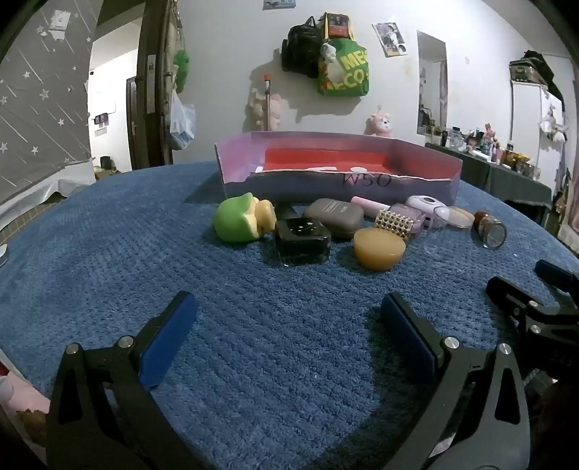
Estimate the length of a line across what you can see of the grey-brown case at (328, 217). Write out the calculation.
Real size: about 5.0 cm
Edge pixels: (302, 213), (362, 224)
Apparent size = sqrt((362 - 302)^2 + (224 - 213)^2) = 61 px
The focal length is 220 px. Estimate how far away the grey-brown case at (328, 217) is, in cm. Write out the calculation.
Distance = focal length * real size / apparent size = 220 * 5.0 / 61 = 18.0 cm
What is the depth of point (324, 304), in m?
0.12
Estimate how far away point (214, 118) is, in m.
1.28
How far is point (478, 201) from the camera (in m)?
0.29
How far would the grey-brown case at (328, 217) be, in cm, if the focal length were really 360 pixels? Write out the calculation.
Distance = focal length * real size / apparent size = 360 * 5.0 / 61 = 29.5 cm
